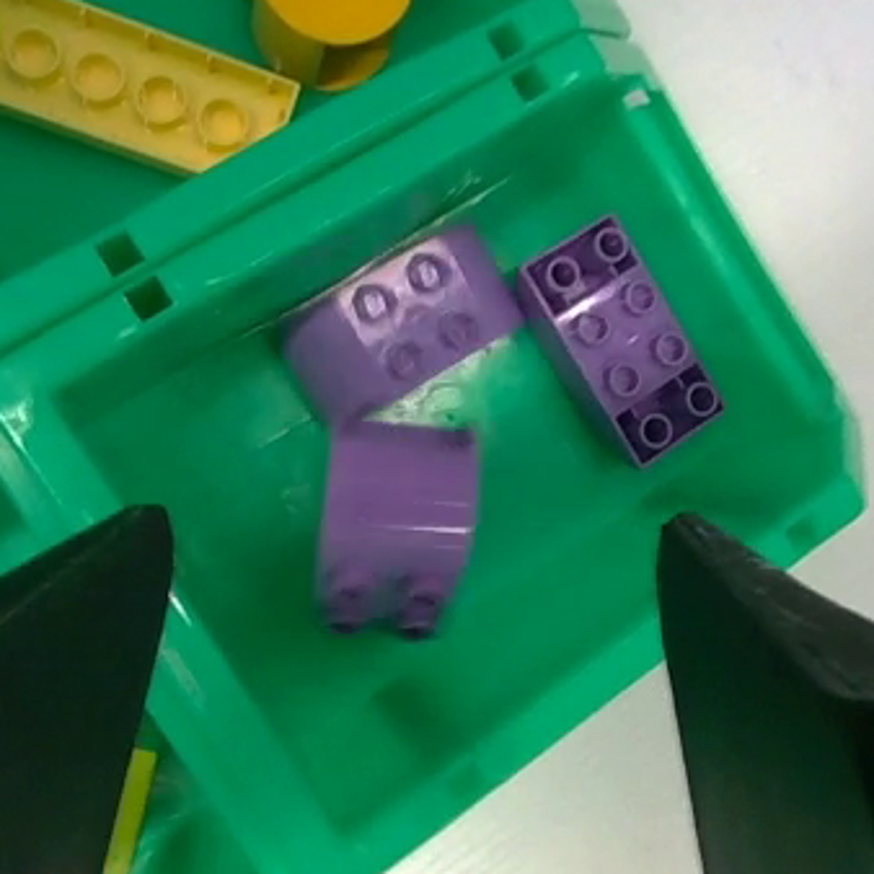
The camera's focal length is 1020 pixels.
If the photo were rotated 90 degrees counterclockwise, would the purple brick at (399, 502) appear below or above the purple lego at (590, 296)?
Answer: below
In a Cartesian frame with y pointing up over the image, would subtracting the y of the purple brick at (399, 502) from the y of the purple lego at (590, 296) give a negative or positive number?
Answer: positive
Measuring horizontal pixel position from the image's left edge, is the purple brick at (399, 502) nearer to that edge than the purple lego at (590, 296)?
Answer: yes
